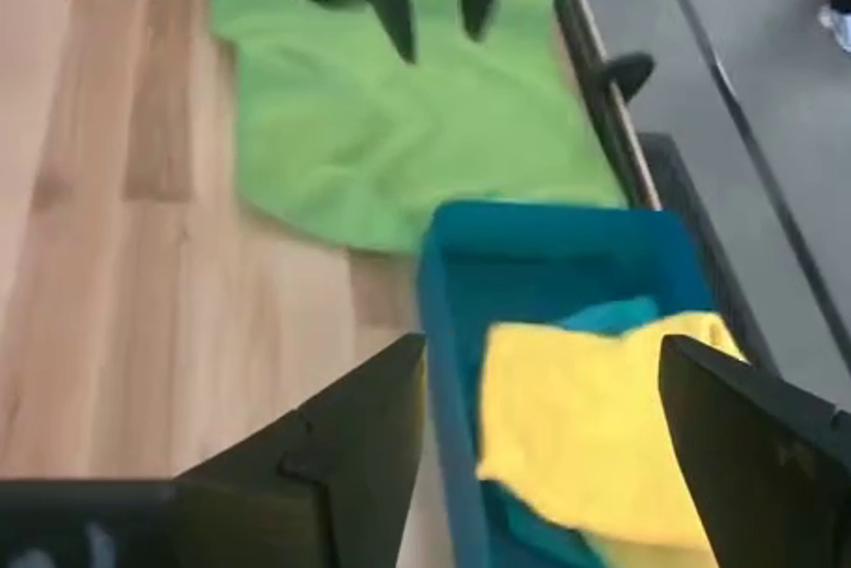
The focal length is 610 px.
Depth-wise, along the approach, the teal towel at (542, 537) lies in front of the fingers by 164mm.
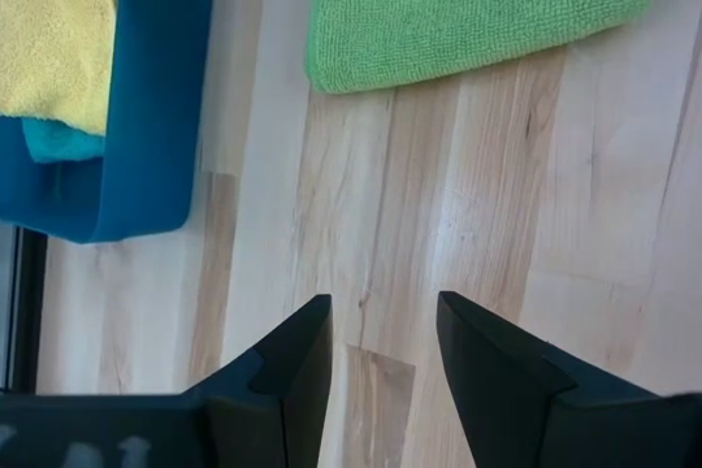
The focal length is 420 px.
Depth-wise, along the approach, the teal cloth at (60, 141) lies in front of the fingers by 232mm.
